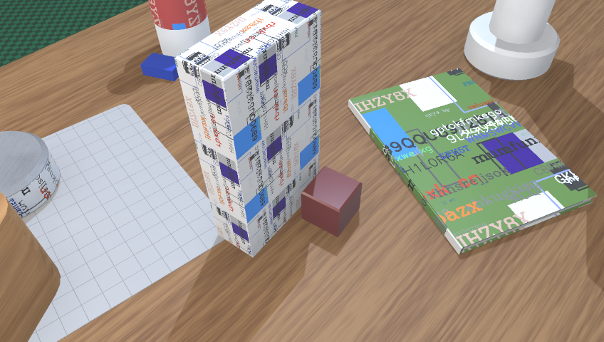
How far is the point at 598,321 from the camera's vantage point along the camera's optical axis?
332mm

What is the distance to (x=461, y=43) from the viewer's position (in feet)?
1.864

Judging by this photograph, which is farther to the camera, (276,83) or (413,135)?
(413,135)

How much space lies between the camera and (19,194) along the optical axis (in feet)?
1.255

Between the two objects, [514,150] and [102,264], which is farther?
[514,150]

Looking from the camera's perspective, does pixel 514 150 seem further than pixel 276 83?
Yes

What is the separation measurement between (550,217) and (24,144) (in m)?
0.444

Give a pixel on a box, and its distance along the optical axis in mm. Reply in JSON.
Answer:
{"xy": [256, 117], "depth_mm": 289}

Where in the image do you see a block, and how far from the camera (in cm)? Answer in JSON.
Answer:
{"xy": [160, 67], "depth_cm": 52.2}

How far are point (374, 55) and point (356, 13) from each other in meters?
0.096

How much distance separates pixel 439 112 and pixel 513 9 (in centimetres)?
13.1

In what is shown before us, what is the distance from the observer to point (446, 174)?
414 millimetres

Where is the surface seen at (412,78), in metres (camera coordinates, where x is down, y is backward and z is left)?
(-0.101, -0.524, -0.121)

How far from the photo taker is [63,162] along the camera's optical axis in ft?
1.457

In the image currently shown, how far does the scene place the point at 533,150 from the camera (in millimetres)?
432

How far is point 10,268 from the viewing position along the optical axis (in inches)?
11.92

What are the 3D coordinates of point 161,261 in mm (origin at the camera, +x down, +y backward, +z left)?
(69, -370, 108)

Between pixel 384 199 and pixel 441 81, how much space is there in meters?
0.169

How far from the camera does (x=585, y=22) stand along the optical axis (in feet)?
1.955
